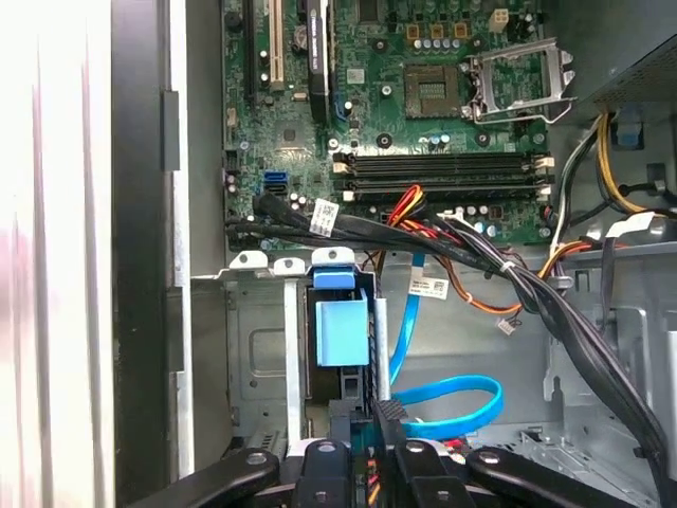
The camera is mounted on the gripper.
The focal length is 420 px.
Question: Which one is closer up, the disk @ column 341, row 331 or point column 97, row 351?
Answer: the disk @ column 341, row 331

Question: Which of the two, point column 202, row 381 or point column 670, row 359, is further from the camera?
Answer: point column 202, row 381

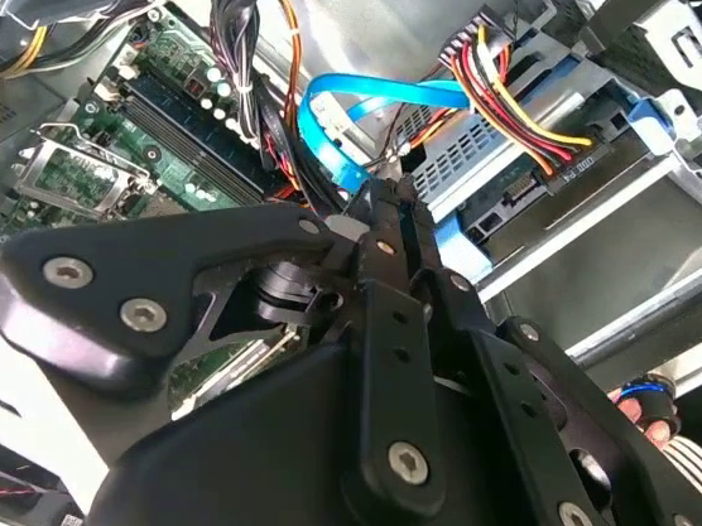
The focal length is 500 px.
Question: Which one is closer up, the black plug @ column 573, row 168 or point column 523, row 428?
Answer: point column 523, row 428

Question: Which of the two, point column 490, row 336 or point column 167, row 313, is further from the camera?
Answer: point column 490, row 336

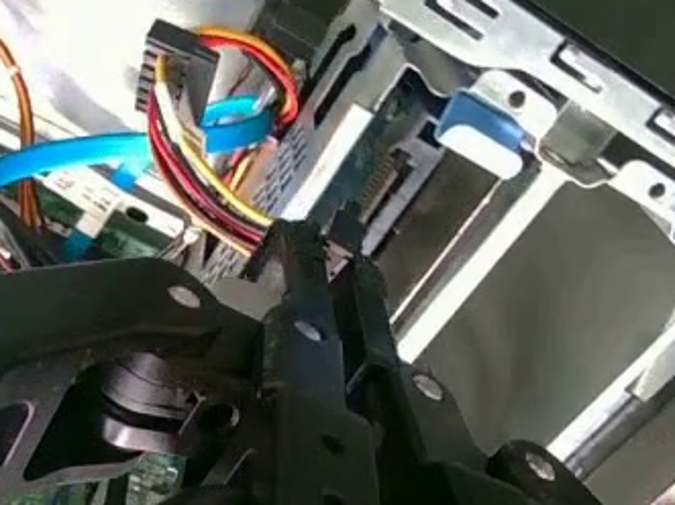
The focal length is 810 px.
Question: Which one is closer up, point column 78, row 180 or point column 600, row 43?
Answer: point column 600, row 43

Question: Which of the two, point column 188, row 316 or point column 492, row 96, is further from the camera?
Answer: point column 492, row 96

